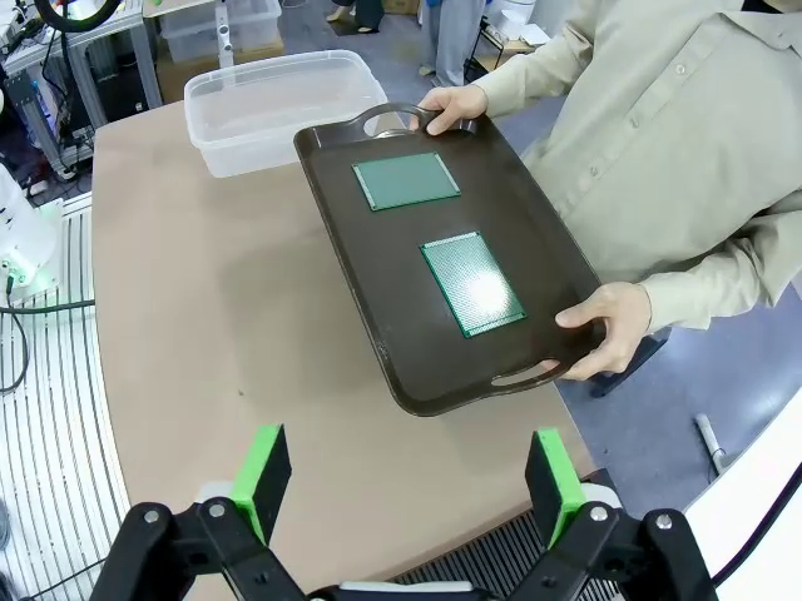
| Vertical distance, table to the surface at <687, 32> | 17 inches |
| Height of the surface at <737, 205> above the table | 12 inches |
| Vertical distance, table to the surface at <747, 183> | 14 inches |
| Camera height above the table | 22 inches |
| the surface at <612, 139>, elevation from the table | 10 inches |
